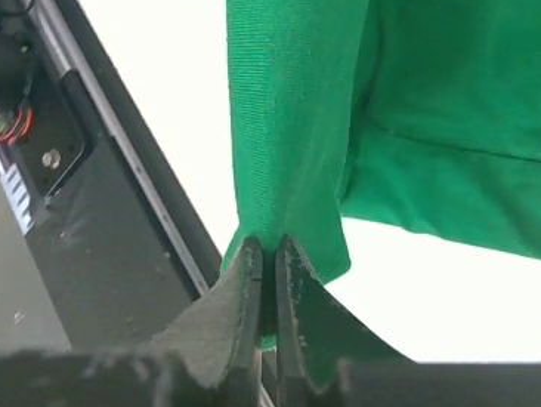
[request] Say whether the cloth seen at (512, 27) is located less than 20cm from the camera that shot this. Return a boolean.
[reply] False
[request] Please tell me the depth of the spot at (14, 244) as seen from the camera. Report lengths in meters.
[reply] The camera is 0.480m from the spot at (14, 244).
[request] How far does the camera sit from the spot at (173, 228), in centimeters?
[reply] About 38.4cm from the camera.
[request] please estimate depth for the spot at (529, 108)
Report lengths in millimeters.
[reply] Roughly 254mm from the viewpoint.
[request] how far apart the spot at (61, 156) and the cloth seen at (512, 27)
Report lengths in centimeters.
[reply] My estimate is 32.0cm.
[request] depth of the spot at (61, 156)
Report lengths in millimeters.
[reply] That's 427mm.
